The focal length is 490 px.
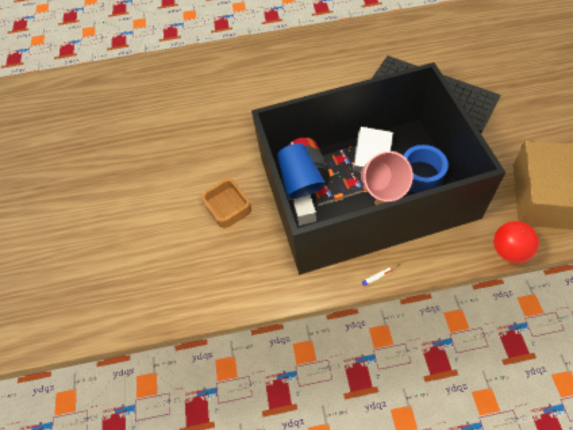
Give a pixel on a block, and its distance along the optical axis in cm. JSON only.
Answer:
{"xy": [304, 210], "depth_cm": 101.2}

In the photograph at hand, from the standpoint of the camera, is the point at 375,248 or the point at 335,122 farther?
the point at 335,122

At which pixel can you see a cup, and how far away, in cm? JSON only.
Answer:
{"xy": [299, 172], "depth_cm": 92.3}

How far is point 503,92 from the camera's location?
118.4 centimetres

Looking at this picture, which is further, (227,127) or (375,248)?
(227,127)

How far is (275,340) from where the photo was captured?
1.607 m

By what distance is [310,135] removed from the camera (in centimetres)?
109.6

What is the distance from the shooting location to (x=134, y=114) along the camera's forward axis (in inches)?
48.96

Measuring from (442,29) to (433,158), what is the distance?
46.3cm

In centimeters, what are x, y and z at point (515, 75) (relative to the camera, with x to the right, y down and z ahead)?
(57.6, -35.1, 121.0)

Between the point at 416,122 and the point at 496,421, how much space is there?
3.002 ft

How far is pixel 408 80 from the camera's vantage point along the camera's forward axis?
103.1cm

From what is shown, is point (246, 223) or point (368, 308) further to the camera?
point (368, 308)

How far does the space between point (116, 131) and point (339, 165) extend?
0.556m

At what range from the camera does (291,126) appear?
3.449ft

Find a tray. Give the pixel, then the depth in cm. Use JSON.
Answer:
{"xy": [226, 203], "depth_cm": 108.5}

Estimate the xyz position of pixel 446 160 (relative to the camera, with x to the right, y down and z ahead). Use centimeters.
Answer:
(34.2, -11.7, 103.7)

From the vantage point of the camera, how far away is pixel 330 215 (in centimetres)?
104.8

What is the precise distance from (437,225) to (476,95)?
0.393 m

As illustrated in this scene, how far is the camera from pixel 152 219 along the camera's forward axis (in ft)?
3.555
